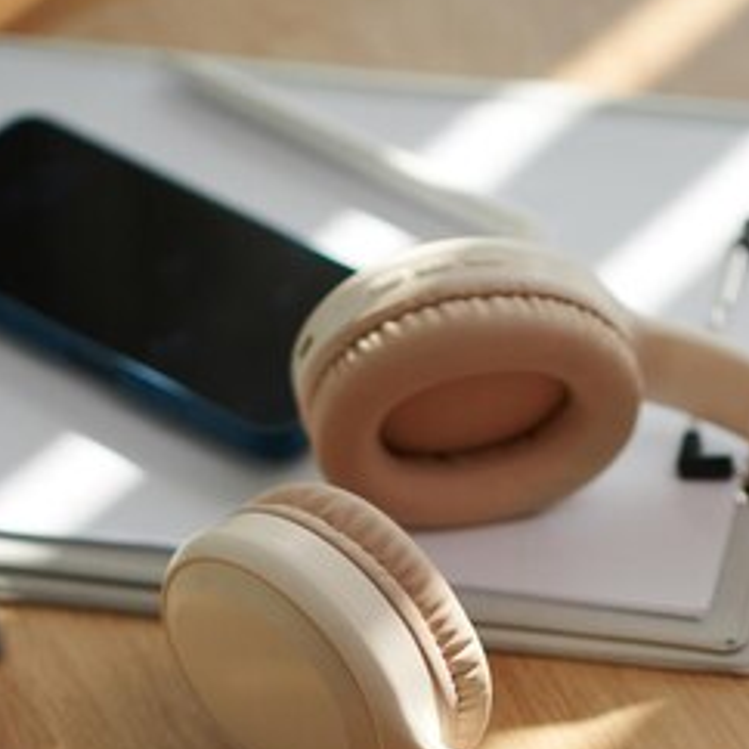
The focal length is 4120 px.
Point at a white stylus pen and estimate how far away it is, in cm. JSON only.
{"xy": [348, 147], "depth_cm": 113.0}
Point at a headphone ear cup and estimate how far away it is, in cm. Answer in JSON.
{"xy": [468, 382], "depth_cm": 98.7}
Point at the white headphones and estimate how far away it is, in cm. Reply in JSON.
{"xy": [499, 447], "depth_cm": 101.4}
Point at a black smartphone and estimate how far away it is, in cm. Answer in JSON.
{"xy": [122, 273], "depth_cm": 108.0}
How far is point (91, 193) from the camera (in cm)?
111.1
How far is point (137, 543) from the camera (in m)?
1.026
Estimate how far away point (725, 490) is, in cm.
103.7
